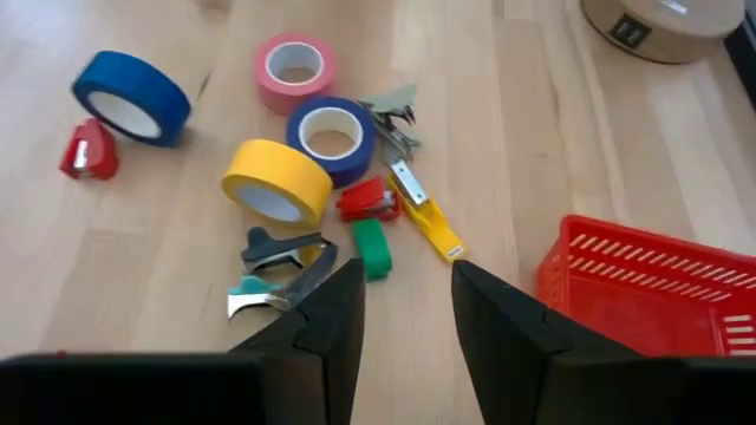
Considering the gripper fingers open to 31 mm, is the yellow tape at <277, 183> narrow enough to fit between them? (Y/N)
N
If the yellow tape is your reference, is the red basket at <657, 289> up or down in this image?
down
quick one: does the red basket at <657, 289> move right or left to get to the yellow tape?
left
